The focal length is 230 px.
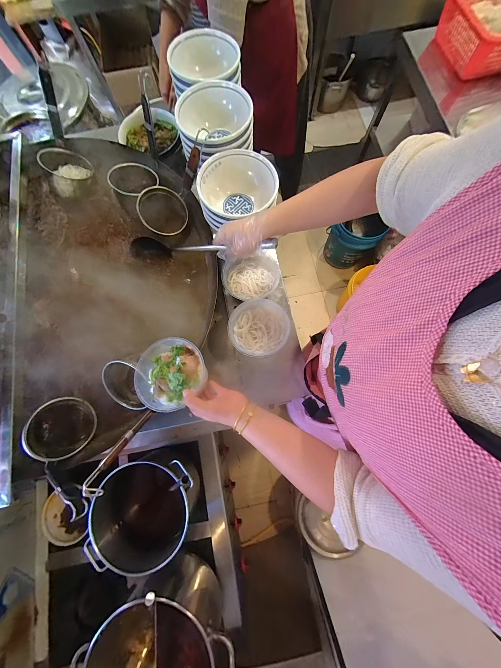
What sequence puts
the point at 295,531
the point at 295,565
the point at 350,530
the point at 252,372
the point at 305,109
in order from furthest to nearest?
the point at 295,531 > the point at 295,565 > the point at 305,109 > the point at 252,372 > the point at 350,530

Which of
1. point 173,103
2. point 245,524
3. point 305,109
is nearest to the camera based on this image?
point 173,103

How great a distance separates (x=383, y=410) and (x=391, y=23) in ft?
5.978

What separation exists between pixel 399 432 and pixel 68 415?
2.340ft

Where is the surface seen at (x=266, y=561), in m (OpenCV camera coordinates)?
(0.075, 1.054, 1.044)

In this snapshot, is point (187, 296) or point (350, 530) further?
point (187, 296)

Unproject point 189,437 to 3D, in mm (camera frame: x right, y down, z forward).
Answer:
(-230, 389, 848)

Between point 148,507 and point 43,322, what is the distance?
722 millimetres

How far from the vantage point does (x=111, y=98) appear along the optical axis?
1.182 metres

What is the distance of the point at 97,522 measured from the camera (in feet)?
2.328

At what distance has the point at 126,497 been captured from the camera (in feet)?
2.669

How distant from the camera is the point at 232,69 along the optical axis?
55.8 centimetres

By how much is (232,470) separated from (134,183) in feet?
4.497

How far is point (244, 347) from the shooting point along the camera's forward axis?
55.3 centimetres

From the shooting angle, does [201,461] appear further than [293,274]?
No

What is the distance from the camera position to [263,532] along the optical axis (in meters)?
1.185

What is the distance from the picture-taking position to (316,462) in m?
0.359

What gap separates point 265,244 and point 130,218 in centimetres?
44.8

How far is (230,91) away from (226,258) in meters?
0.401

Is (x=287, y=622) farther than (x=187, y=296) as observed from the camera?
Yes

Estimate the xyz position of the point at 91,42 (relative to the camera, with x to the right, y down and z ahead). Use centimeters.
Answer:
(-71.1, -129.8, 100.5)

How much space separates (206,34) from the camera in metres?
0.540

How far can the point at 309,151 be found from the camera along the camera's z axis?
1584 millimetres
